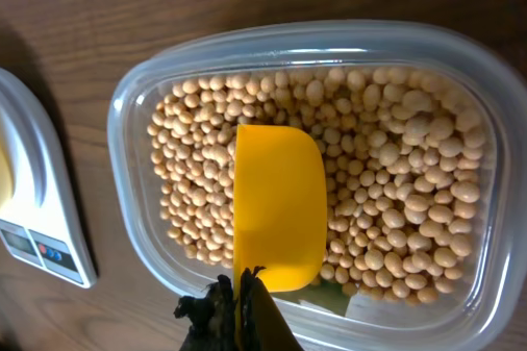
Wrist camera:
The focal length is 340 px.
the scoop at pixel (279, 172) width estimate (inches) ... 1.3
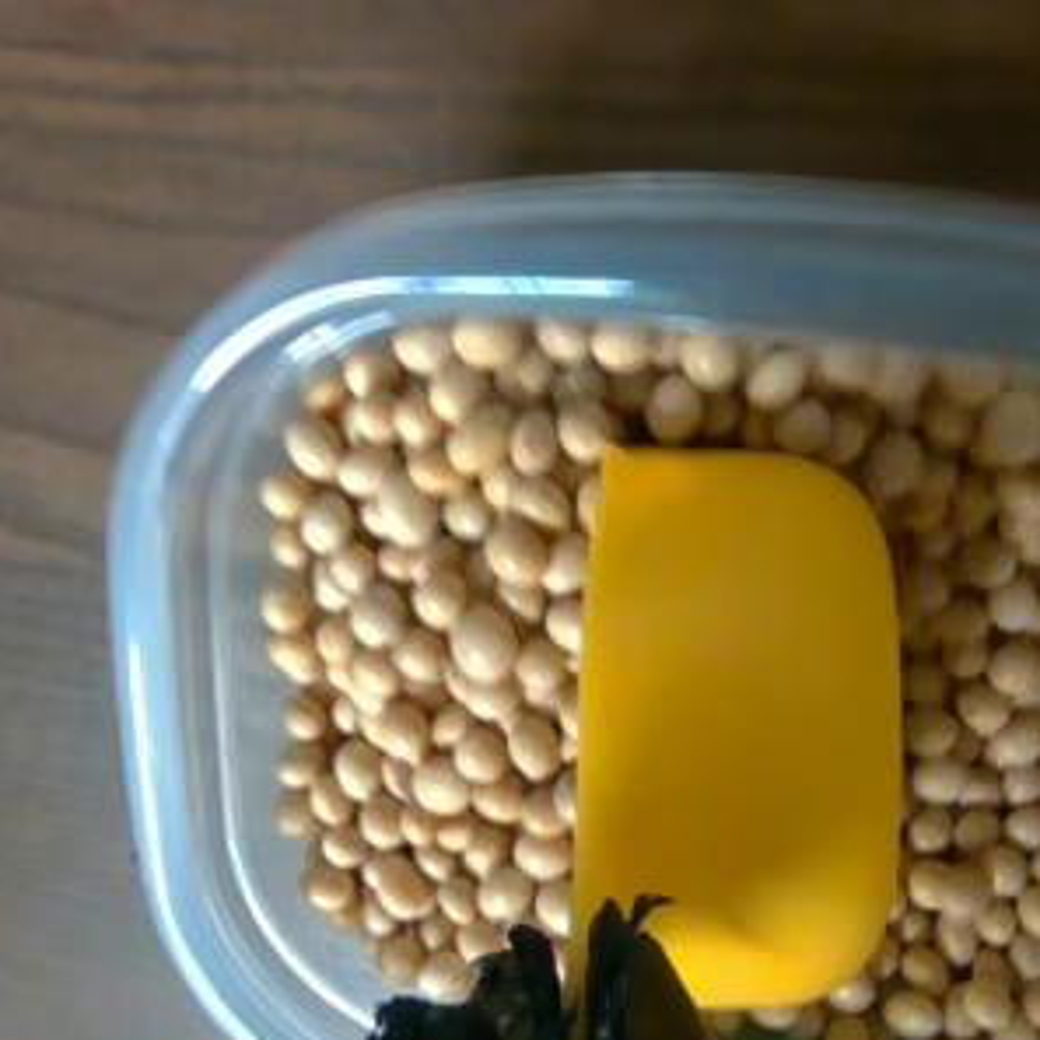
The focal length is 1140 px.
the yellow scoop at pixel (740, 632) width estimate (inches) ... 1.3
